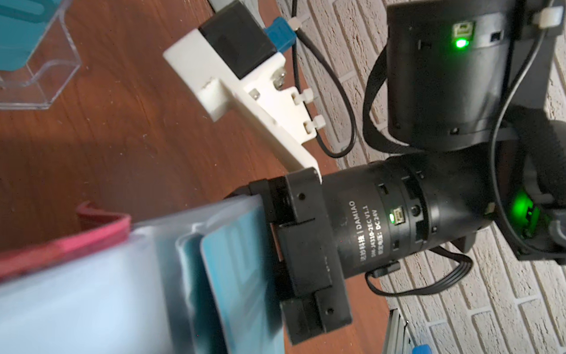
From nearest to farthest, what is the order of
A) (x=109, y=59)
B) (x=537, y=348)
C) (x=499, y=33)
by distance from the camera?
(x=499, y=33) < (x=109, y=59) < (x=537, y=348)

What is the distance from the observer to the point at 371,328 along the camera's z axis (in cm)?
44.2

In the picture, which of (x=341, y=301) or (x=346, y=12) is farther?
(x=346, y=12)

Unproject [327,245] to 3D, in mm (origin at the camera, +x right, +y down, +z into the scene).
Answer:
(18, 26, 115)

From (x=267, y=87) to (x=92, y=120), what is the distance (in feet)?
0.345

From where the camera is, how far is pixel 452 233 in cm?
15.0

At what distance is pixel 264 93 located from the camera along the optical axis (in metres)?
0.154

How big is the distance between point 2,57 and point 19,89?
0.014 metres

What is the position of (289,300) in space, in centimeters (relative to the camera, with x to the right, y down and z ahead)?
(0.3, 4.7, 11.8)

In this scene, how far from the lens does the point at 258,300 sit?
10.6 cm

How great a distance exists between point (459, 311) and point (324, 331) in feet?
2.029

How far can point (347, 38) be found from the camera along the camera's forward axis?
64.9cm

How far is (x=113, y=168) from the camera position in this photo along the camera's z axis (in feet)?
0.618

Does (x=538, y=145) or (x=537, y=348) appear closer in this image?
(x=538, y=145)

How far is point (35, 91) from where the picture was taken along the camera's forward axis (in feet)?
0.560

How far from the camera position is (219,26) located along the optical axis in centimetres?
15.0

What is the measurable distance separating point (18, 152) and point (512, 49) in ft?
0.712
